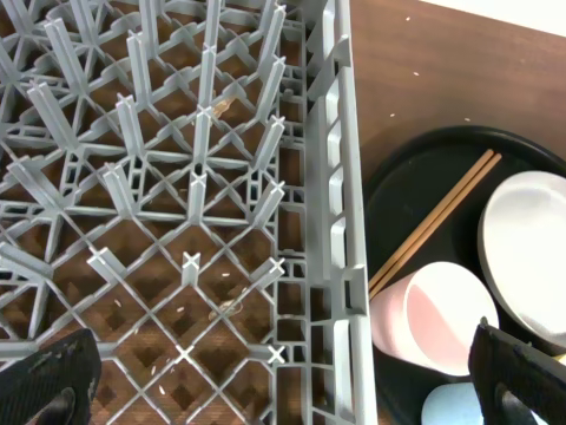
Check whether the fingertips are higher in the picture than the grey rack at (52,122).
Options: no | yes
no
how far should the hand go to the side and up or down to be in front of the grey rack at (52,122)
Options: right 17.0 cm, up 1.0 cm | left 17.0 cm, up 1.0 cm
left 17.0 cm, up 1.0 cm
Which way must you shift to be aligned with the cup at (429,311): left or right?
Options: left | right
right
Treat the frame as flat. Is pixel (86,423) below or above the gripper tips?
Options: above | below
below
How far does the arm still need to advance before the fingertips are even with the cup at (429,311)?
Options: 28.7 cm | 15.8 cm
15.8 cm
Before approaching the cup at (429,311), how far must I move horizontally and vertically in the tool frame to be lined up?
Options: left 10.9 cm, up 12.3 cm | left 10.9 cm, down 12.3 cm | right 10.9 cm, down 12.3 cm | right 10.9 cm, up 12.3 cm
right 10.9 cm, down 12.3 cm
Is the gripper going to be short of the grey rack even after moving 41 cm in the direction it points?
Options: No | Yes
No
